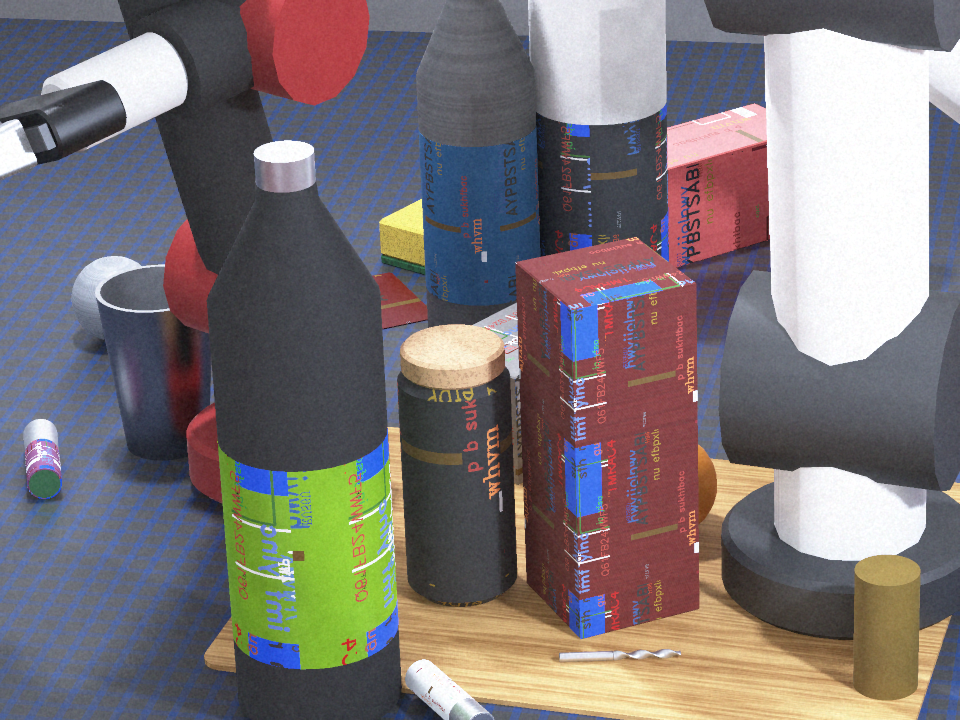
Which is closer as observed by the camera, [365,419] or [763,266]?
[365,419]

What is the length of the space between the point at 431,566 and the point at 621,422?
14.9 cm

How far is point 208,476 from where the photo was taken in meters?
1.95

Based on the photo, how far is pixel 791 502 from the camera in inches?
70.61

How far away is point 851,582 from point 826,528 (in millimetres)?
35

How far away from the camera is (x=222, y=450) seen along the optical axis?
1.67m

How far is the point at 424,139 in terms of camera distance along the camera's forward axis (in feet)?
6.84

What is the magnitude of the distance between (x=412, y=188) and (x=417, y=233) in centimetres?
16.3

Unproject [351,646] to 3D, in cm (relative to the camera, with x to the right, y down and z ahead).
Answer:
(-6.7, 14.9, 169.3)

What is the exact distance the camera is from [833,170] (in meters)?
1.68

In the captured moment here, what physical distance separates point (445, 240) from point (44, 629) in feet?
1.38

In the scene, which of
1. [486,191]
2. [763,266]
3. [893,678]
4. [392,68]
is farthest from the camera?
[392,68]

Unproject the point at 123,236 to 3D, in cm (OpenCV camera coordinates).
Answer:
(-25.6, -8.9, 234.5)

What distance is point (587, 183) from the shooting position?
2097 millimetres

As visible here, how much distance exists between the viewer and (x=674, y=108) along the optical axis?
8.329 feet

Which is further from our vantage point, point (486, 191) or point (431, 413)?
point (486, 191)

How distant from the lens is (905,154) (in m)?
1.68
